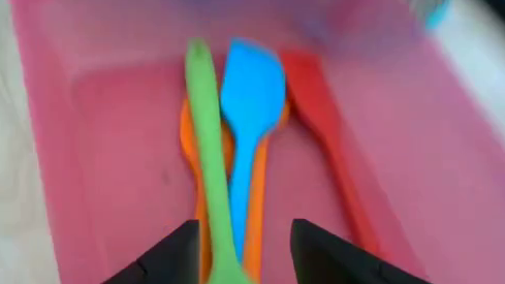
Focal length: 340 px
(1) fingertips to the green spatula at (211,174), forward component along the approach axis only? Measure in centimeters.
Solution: 6 centimetres
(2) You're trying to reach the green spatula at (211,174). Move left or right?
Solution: Left
